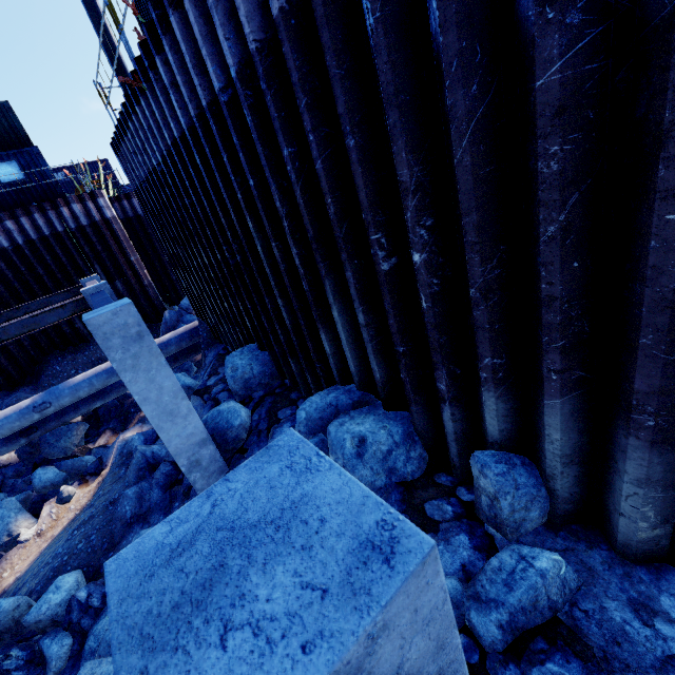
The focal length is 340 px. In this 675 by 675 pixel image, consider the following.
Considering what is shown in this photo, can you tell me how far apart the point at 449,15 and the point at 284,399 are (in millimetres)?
5993

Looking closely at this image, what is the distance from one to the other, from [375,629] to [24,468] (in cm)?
1474

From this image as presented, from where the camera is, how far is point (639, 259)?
1729mm

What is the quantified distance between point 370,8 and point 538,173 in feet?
4.92

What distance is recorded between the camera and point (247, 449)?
6004mm

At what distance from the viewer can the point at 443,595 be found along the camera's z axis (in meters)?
0.77

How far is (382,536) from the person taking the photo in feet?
2.43

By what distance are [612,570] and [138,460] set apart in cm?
832

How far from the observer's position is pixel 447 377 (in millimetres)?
3240

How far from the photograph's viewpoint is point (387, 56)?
219cm

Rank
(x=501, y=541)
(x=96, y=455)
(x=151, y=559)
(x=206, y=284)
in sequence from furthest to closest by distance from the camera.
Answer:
(x=96, y=455) → (x=206, y=284) → (x=501, y=541) → (x=151, y=559)

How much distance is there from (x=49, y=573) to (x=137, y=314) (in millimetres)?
5732

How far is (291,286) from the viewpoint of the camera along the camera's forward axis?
4871 millimetres

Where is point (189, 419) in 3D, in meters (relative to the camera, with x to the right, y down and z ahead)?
(-2.35, 1.30, 5.36)

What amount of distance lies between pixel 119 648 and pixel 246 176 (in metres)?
4.88

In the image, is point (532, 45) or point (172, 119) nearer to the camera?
point (532, 45)

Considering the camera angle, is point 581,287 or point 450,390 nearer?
point 581,287

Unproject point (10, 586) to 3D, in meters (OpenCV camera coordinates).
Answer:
(-6.64, 5.06, 6.84)

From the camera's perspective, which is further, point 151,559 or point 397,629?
point 151,559

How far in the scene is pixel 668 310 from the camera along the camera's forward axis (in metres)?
1.70

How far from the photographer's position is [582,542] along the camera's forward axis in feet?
9.27

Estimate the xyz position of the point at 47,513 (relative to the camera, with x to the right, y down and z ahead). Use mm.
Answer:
(-7218, 4378, 8414)

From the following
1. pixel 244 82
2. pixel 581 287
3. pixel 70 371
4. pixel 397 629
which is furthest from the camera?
pixel 70 371
